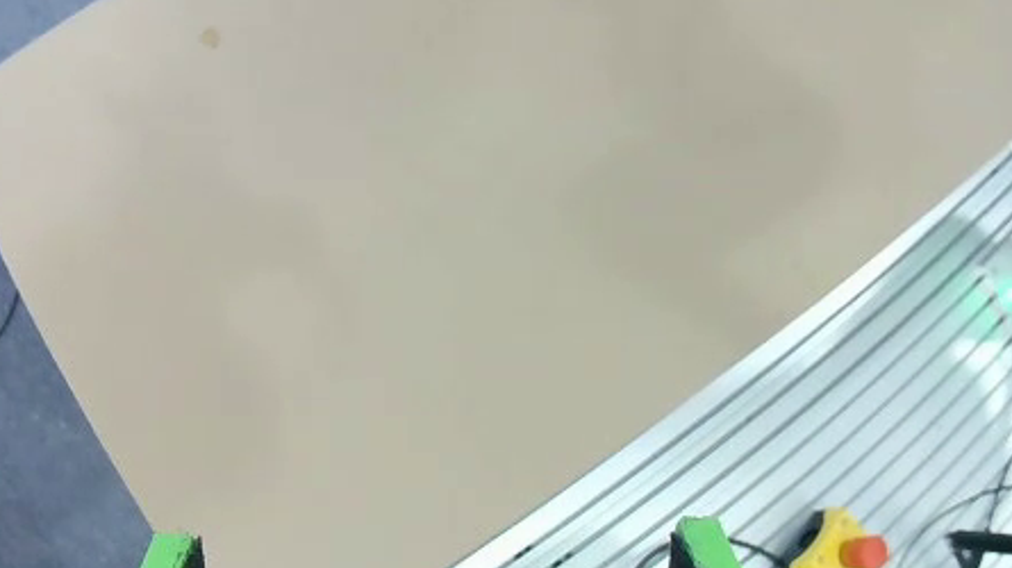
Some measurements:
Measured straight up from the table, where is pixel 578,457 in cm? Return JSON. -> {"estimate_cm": 0.0}
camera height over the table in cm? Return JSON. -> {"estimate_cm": 66.5}
